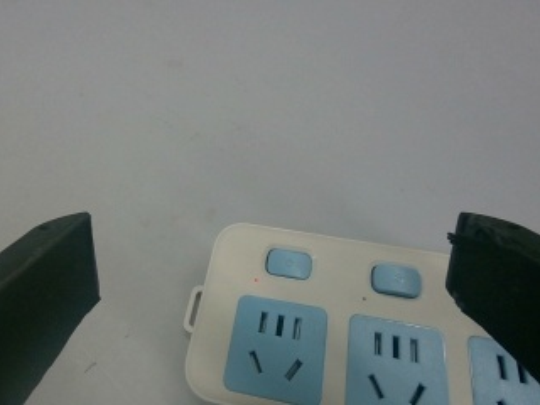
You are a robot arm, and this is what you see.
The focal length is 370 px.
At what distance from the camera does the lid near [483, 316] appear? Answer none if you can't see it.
none

Find a power strip. Give the pixel, then the depth in cm. Answer none if you can't see it.
[321, 329], 13.8 cm

